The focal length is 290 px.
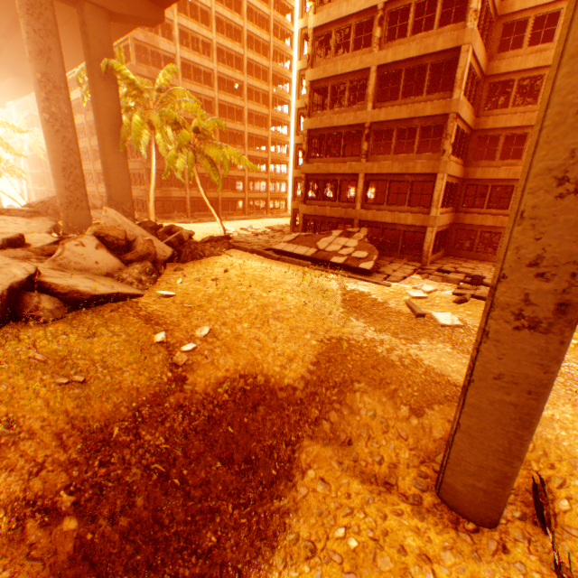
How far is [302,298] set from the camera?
11.6 meters

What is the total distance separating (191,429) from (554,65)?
28.8ft

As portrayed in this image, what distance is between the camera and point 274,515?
5918 millimetres

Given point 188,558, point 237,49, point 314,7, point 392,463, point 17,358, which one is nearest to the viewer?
point 188,558

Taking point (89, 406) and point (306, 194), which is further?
point (306, 194)

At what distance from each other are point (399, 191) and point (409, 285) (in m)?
21.2

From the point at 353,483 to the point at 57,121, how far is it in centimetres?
2347

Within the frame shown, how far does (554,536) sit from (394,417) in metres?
3.45

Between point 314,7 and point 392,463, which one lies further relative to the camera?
point 314,7

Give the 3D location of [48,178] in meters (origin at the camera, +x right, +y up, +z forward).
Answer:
(-44.79, 20.59, 53.78)

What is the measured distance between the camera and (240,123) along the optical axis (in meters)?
40.6

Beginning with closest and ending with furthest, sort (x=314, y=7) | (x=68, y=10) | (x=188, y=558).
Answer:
(x=188, y=558) < (x=314, y=7) < (x=68, y=10)

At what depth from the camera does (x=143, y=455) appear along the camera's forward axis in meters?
5.69

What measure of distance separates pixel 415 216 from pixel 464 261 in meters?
5.61

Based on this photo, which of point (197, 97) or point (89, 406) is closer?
point (89, 406)

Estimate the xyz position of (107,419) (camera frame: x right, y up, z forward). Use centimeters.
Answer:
(-363, -260, 576)

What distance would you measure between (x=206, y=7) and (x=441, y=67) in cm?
3093

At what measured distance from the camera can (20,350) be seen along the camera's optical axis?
5852 millimetres

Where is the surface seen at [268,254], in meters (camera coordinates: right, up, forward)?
(-1.36, 2.33, 19.41)

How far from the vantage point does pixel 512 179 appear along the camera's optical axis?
18.5m

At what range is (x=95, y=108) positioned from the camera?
18.8 metres

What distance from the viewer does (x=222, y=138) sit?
47438 millimetres

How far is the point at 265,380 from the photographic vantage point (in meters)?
7.85
